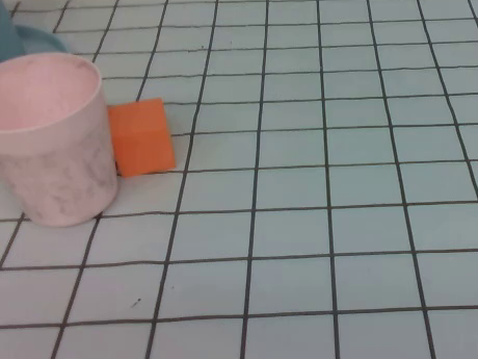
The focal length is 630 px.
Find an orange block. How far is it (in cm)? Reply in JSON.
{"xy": [139, 125], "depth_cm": 41.1}
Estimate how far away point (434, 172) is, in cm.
42.8
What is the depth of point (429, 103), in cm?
48.6
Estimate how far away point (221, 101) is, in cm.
49.1
